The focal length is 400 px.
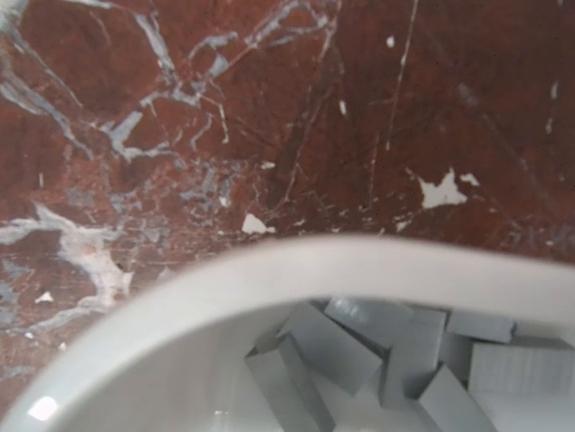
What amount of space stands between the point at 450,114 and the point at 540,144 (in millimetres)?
24

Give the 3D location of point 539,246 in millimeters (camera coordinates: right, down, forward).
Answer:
(68, 8, 106)

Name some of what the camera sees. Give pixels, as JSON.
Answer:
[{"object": "staples", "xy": [342, 357]}, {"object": "tray", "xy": [367, 256]}]

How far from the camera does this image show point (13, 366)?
0.383 feet

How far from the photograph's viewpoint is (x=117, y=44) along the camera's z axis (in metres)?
0.106

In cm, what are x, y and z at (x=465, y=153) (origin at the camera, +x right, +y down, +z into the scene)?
(4.6, -1.5, 10.4)

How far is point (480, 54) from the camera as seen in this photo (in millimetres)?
101

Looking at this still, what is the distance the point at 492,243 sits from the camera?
106mm

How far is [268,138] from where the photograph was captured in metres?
0.106

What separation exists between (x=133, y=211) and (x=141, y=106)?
25 mm

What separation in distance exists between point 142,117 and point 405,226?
0.073 meters

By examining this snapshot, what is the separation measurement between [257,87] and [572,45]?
0.259 feet

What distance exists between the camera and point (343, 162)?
10.6cm

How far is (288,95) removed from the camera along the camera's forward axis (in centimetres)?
10.5

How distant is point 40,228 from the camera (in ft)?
0.367
